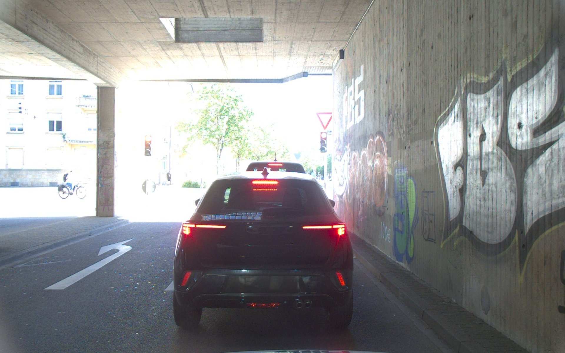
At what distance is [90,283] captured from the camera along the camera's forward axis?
21.5 ft

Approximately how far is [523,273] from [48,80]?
17.4m

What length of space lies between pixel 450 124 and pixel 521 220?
183 centimetres

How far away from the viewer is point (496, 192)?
4651 millimetres

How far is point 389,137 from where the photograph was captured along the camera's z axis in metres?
8.71

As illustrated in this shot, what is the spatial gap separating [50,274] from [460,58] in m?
6.39

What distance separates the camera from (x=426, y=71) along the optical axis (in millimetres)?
6691

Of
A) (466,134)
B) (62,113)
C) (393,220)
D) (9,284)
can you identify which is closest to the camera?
(466,134)

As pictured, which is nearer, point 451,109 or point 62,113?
point 451,109

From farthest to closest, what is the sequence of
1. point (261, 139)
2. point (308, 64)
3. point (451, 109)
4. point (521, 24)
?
point (261, 139)
point (308, 64)
point (451, 109)
point (521, 24)

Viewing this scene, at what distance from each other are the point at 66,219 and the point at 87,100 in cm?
3409

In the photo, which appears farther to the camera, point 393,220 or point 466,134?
point 393,220

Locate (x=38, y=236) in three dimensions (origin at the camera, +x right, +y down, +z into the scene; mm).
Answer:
(-5508, 1324, 10516)

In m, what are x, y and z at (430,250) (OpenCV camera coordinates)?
(1.95, 1.00, 6.48)

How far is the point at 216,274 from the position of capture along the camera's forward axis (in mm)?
4361

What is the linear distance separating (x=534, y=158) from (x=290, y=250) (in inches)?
86.9

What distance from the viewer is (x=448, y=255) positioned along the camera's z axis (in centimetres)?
585

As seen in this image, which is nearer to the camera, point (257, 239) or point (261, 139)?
point (257, 239)

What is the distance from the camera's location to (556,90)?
3.69 m

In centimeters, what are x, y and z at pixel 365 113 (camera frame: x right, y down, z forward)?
(178, -130, 1084)

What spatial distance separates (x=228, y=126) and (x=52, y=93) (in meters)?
19.1

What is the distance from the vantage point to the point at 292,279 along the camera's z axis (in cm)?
419

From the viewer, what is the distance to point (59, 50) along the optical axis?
11.1 metres
